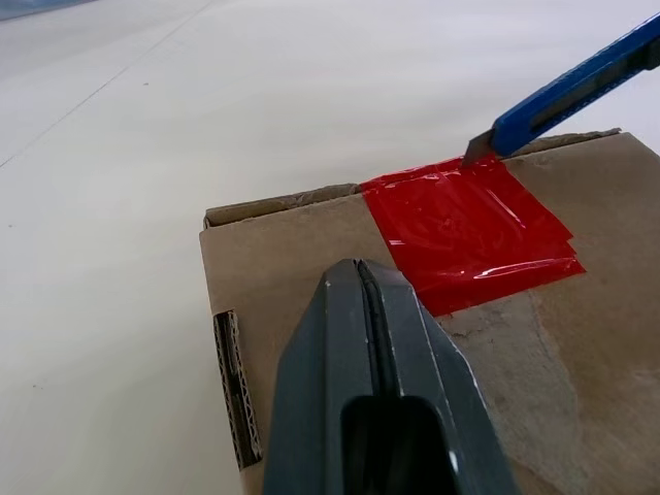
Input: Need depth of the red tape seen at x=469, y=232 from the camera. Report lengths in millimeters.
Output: about 117 mm
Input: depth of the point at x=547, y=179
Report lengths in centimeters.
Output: about 13 cm
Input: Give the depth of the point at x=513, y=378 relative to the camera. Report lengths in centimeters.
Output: about 9 cm
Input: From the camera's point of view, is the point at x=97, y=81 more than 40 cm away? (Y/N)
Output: N
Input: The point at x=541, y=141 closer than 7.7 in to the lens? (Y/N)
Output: Y
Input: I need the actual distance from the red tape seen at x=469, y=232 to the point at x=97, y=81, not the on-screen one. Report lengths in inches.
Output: about 10 in
